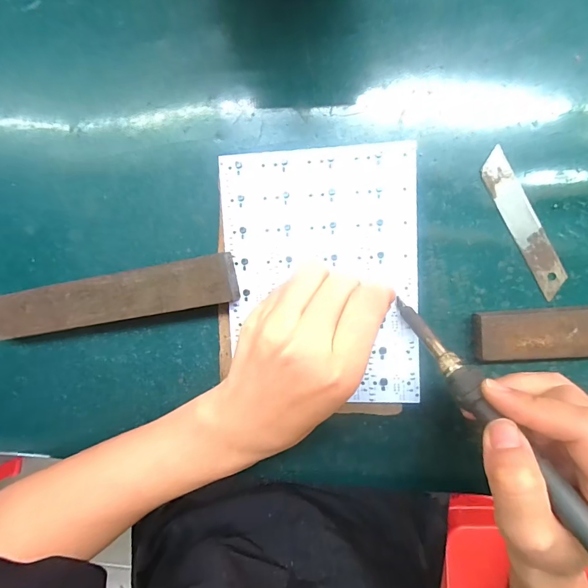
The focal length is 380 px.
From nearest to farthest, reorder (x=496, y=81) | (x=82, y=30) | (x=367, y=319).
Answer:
(x=367, y=319)
(x=496, y=81)
(x=82, y=30)

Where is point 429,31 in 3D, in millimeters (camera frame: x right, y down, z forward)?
(86, -166, 240)

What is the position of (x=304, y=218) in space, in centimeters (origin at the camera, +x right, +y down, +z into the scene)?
(0.7, -5.0, 25.1)

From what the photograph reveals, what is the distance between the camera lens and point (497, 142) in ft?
0.79

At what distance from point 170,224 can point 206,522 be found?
302 millimetres

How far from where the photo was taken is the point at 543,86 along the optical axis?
236 millimetres

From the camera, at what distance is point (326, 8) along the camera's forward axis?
250 mm

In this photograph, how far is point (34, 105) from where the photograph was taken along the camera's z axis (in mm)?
277

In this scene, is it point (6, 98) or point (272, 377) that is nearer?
point (272, 377)

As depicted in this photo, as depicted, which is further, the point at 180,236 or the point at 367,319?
the point at 180,236

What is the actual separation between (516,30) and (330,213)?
15.7 centimetres

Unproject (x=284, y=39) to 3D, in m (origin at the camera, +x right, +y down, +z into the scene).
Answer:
(-0.006, -0.172, 0.256)

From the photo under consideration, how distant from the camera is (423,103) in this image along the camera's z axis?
0.24m

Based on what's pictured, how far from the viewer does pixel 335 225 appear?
24.9 centimetres

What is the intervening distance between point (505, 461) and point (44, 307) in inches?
11.50

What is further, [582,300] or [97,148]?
[97,148]

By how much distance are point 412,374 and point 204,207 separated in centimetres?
18.3

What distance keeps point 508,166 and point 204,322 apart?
23.0cm

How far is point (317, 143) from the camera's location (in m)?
0.26

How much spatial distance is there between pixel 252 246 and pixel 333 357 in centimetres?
10.7

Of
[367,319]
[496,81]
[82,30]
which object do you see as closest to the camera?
[367,319]

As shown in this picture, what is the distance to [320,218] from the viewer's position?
250 mm

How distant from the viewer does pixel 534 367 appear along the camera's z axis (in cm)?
25.4
